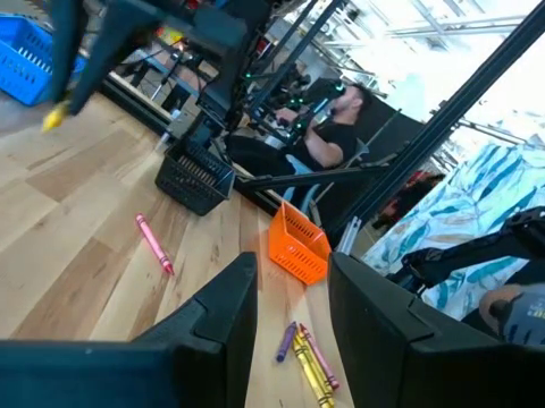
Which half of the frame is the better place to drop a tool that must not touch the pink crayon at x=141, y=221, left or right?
right
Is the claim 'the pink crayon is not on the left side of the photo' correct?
no
